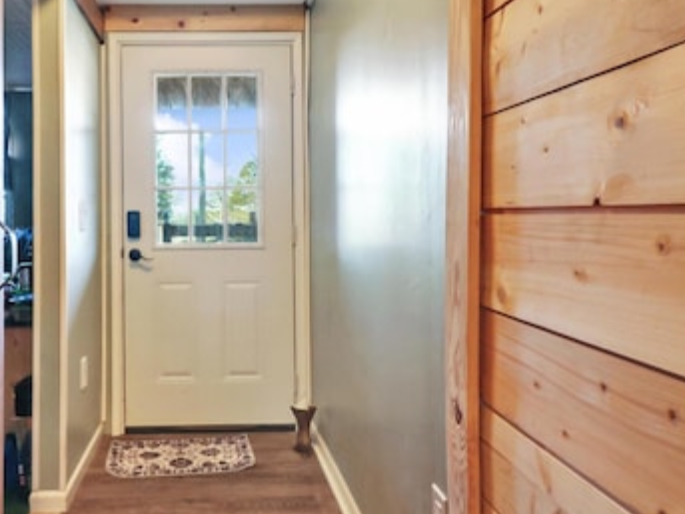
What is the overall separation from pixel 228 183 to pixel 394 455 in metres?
1.71

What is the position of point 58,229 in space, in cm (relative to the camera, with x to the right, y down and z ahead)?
(-111, -11, 200)

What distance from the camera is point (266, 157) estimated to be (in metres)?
2.92

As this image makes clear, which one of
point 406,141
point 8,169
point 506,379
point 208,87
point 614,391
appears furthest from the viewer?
point 8,169

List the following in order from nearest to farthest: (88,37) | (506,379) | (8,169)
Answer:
(506,379), (88,37), (8,169)

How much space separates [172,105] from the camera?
279cm

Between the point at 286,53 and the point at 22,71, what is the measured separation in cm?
240

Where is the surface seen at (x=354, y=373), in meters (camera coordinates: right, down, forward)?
(0.02, 0.42, 2.13)

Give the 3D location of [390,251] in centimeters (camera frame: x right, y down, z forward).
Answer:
(12, -2, 168)

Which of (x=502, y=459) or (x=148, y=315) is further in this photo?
(x=148, y=315)

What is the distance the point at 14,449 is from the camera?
2.16 meters

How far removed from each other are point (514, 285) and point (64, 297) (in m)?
1.73

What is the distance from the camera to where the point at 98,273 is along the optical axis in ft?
8.60

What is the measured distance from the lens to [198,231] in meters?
2.87

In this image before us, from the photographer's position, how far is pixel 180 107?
2799mm

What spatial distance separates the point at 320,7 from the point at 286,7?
1.11 feet

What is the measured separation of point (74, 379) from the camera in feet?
7.20

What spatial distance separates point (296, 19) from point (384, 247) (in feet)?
5.57

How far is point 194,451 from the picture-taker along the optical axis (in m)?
2.66

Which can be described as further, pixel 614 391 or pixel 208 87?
pixel 208 87

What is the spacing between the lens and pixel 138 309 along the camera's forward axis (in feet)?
9.17

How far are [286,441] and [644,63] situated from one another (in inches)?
100

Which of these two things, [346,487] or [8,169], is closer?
[346,487]
